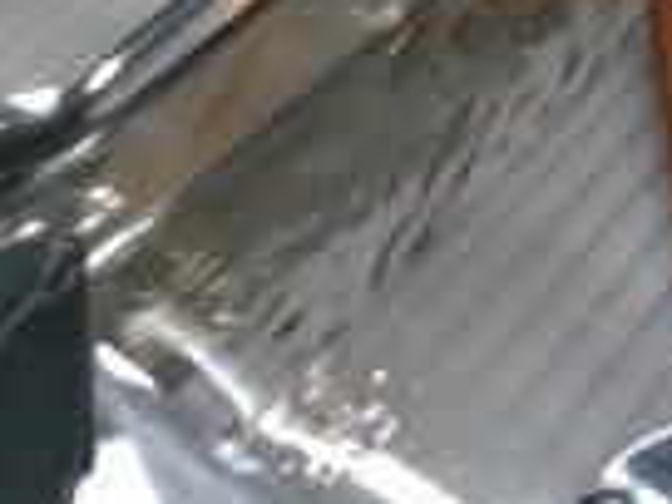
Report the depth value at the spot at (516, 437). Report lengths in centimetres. Roughly 21.5 cm from the viewpoint.
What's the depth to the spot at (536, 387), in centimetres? Estimated at 22.1 cm.
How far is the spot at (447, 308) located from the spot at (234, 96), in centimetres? It's about 7.2 cm.
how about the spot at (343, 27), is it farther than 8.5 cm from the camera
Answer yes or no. Yes.
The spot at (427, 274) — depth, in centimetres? Looks like 23.9 cm.
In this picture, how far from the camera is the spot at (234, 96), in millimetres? 192 mm or so.
